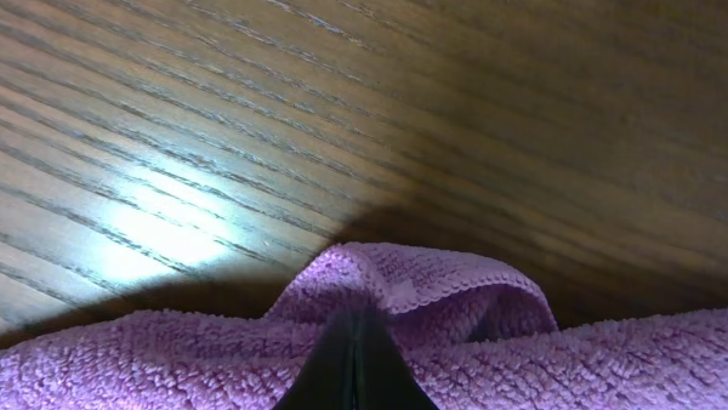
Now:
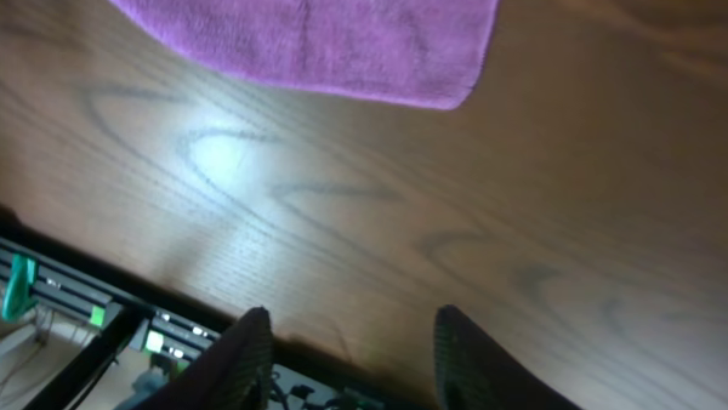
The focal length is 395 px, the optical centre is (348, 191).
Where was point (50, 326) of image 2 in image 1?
out of view
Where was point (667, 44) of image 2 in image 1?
out of view
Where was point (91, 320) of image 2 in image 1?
out of view
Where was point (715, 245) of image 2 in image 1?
out of view
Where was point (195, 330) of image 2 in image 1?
out of view
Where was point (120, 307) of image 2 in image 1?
out of view
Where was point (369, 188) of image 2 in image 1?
out of view
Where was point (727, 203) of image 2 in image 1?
out of view
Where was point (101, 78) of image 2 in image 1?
out of view
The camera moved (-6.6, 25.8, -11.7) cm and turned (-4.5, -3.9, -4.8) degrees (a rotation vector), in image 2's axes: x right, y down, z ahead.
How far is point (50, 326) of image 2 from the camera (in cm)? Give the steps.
In image 1: out of view, so can't triangulate
Estimated depth ≈ 43.2 cm
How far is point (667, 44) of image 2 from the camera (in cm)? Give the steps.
In image 1: out of view, so can't triangulate
Estimated depth ≈ 27.5 cm
